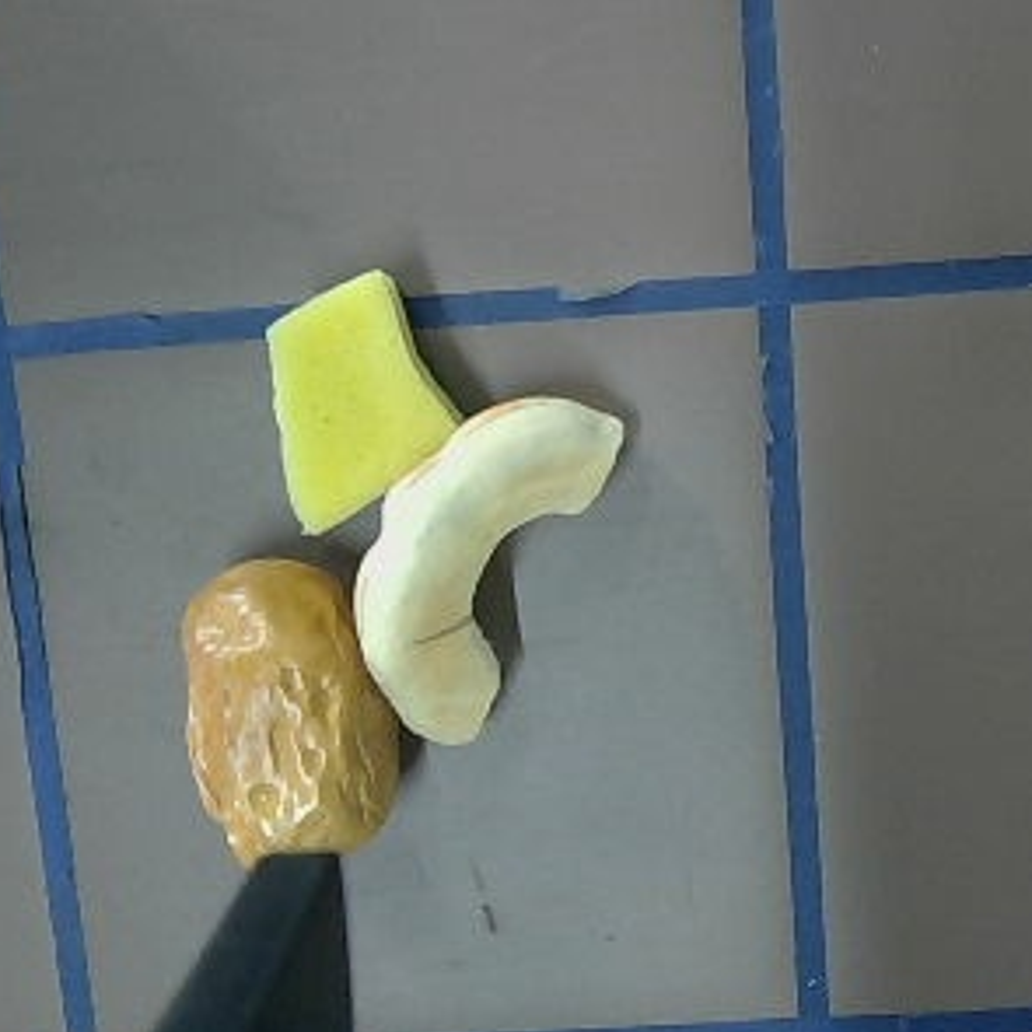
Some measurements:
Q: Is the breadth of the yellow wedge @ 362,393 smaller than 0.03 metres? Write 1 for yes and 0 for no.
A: 0
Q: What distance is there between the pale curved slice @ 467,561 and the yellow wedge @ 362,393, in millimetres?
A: Somewhere around 62 millimetres.
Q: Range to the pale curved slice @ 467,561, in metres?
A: The pale curved slice @ 467,561 sits about 0.475 metres away.
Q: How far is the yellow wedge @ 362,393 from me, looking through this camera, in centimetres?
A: The yellow wedge @ 362,393 sits about 48.8 centimetres away.
